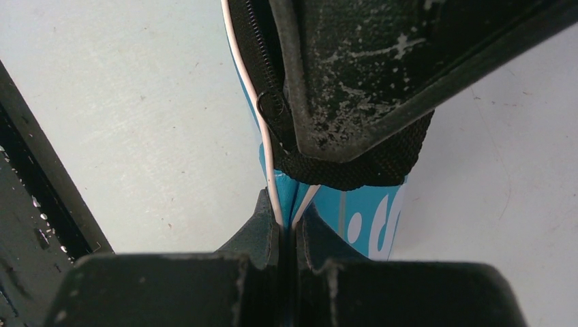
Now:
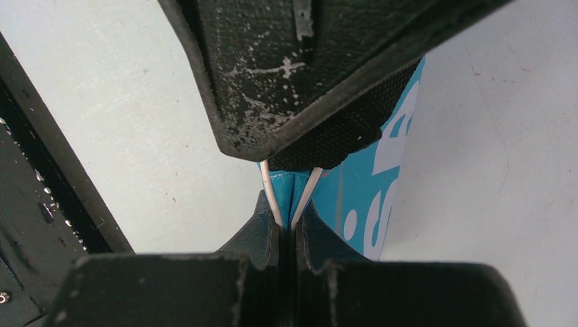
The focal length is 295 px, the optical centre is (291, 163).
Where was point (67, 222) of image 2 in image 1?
[62, 248]
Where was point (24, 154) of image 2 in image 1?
[21, 181]
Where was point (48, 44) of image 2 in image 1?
[48, 73]
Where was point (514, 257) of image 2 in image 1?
[518, 283]
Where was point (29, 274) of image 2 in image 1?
[23, 301]
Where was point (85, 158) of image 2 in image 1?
[82, 184]
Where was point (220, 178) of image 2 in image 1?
[216, 204]
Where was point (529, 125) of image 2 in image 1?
[532, 149]
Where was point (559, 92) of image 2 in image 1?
[561, 116]
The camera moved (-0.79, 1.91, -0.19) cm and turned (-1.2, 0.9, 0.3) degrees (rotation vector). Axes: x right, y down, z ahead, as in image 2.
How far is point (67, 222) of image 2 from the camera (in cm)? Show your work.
Same point in image 1: (62, 248)
Lens distortion: small
With the camera's turn undone = (62, 248) rotated by (1.2, -0.9, -0.3) degrees = (56, 244)
Shift in y = 244 − 222 = 22 px
Pixels from centre = 244 − 163 = 81 px
Depth = (focal length × move down − pixels from centre × move ahead) / shift = (295 × 1.91 − 81 × (-0.19)) / 22 = (563.45 − (-15.39)) / 22 = 578.84 / 22 = 26.3 cm
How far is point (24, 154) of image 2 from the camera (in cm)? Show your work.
Same point in image 1: (21, 181)
Lens distortion: small
With the camera's turn undone = (21, 181) rotated by (1.2, -0.9, -0.3) degrees = (13, 176)
Shift in y = 176 − 154 = 22 px
Pixels from centre = 176 − 163 = 13 px
Depth = (focal length × move down − pixels from centre × move ahead) / shift = (295 × 1.91 − 13 × (-0.19)) / 22 = (563.45 − (-2.47)) / 22 = 565.92 / 22 = 25.7 cm
